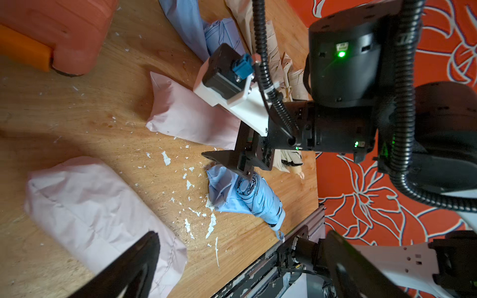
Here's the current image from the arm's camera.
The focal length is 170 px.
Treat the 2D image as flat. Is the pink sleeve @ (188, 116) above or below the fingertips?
above
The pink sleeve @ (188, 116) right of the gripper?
no
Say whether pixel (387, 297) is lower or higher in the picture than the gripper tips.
lower
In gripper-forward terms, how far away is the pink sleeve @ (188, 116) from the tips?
5.9 in
